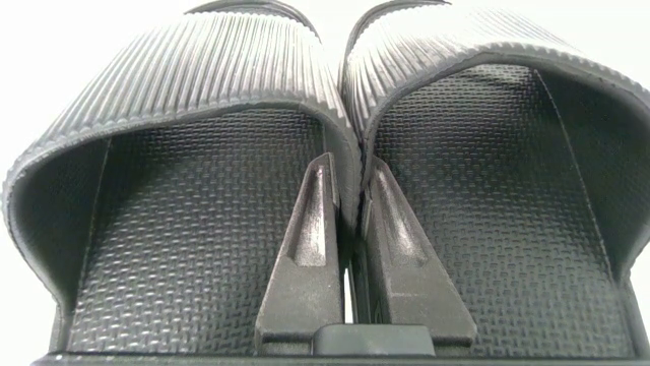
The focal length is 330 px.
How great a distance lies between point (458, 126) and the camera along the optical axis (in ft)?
0.496

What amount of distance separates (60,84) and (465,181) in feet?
1.858

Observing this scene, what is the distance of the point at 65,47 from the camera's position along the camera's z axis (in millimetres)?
415

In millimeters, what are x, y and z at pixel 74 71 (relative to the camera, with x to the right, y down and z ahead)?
(-336, -150, 449)

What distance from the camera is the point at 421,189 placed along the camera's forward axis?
14.3 centimetres

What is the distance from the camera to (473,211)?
0.137 metres

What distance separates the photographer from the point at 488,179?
0.145 meters

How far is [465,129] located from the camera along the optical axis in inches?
5.98

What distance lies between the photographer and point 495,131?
5.93 inches

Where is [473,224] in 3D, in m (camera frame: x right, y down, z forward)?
(0.061, 0.017, 0.134)

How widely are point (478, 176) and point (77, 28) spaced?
0.464 meters

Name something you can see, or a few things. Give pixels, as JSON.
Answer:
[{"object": "black slippers", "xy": [203, 234]}]

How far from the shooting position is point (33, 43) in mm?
416
